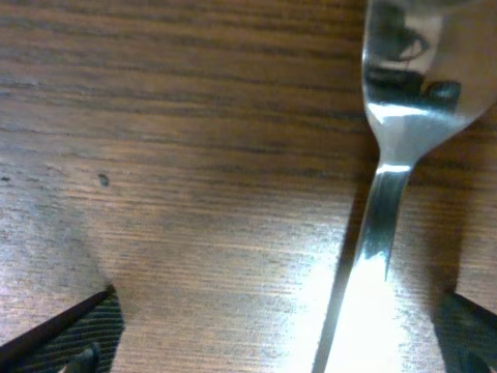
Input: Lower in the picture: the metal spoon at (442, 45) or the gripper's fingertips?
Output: The gripper's fingertips are lower in the picture.
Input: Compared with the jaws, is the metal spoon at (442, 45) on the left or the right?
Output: Looks like right.
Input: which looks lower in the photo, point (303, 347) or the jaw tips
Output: In the photo, point (303, 347) appears lower than the jaw tips.
